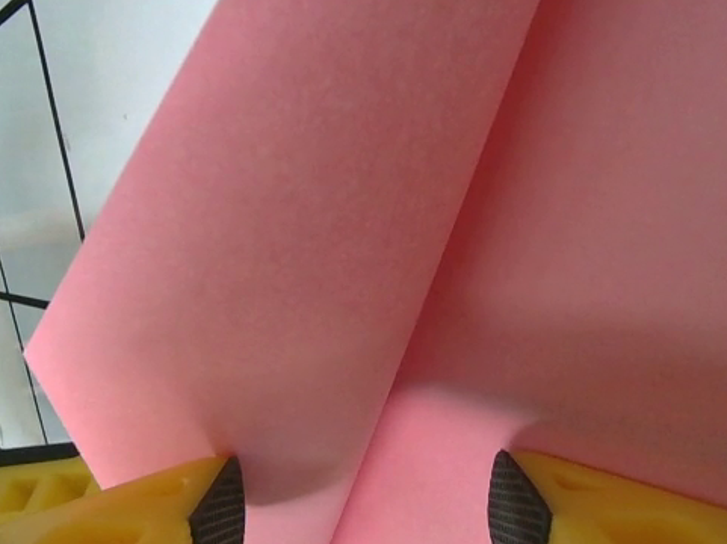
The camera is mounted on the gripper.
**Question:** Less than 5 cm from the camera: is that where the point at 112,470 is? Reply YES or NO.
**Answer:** NO

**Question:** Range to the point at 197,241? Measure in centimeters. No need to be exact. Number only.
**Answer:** 8

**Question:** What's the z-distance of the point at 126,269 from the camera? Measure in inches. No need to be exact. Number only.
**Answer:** 3

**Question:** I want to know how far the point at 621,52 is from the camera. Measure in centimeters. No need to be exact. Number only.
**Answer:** 7

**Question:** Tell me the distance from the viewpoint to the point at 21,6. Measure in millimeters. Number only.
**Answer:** 177

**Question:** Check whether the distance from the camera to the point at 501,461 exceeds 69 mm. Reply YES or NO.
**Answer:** YES

